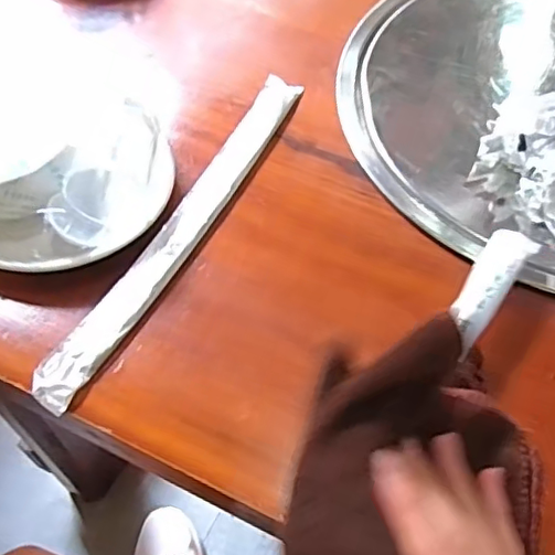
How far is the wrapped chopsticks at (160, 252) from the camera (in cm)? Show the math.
Endpoints: (294, 85), (39, 404)
True span ≈ 27.1 cm
Span in the image = √((294 − 39)² + (404 − 85)²) = 408 px
Focal length ≈ 650 px
Distance from the camera = focal length × true span / span in the image = 650 × 27.1 / 408 = 43.2 cm
